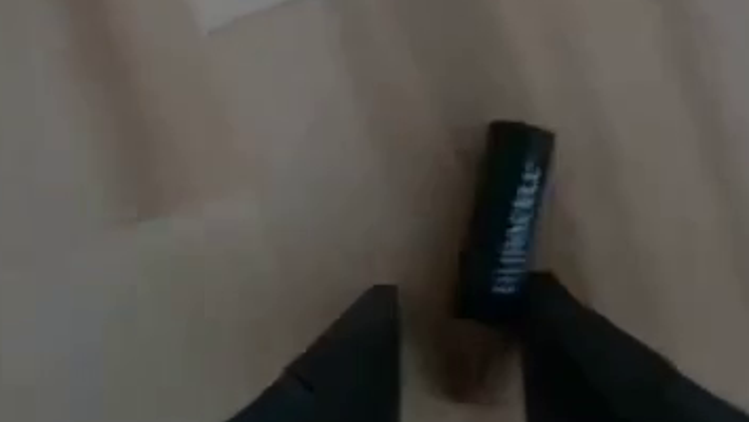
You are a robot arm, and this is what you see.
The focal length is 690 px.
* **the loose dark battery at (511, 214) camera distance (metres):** 0.086
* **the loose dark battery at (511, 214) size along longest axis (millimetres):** 26
